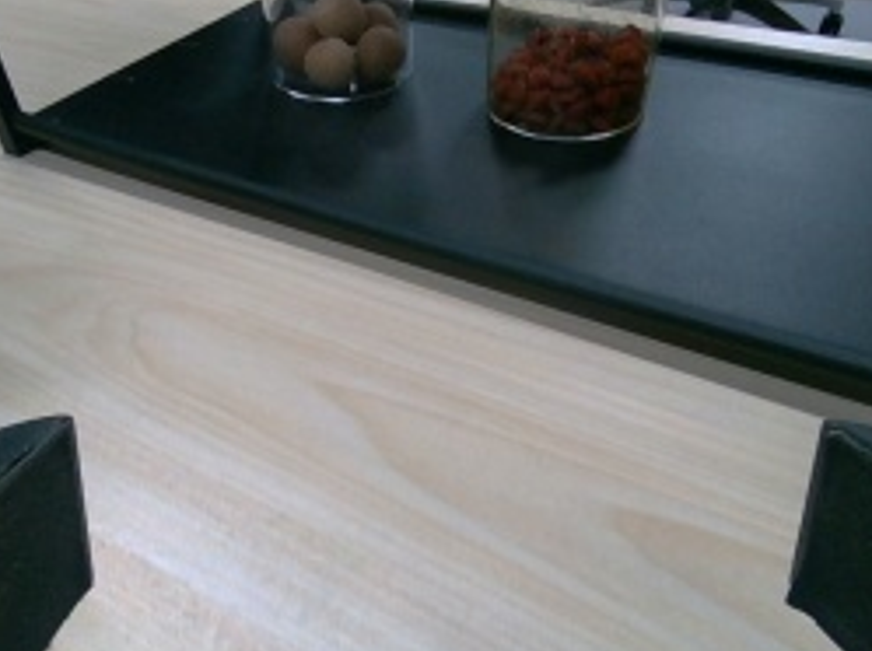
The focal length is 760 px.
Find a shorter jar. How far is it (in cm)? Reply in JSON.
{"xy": [576, 19], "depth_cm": 26.6}
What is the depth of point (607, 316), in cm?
22.8
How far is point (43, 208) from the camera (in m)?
0.296
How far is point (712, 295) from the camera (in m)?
0.224
